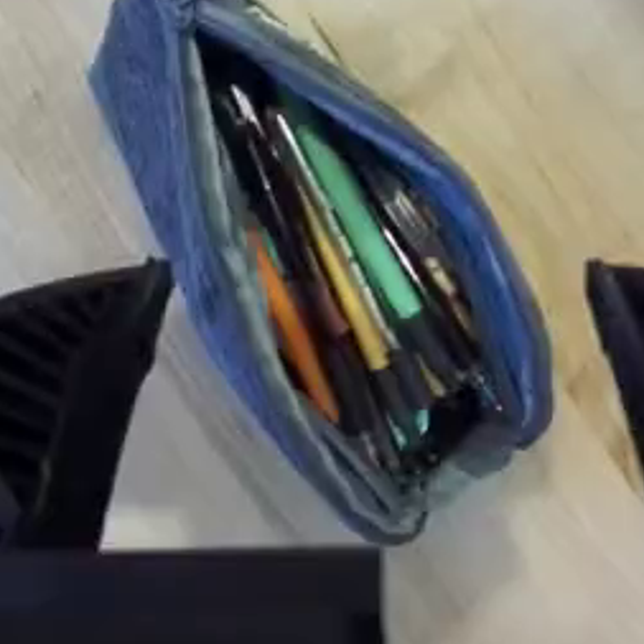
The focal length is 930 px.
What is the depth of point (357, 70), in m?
0.408
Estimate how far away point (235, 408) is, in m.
0.387
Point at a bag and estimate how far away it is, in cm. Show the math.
Position in the image: (192, 21)
Edges: (193, 314), (421, 135)
Apparent size = sqrt((421 - 193)**2 + (314 - 135)**2) = 290 px
True size ~ 10.2 cm
Depth = focal length * true size / apparent size = 930 * 10.2 / 290 = 32.7 cm
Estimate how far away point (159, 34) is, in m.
0.318
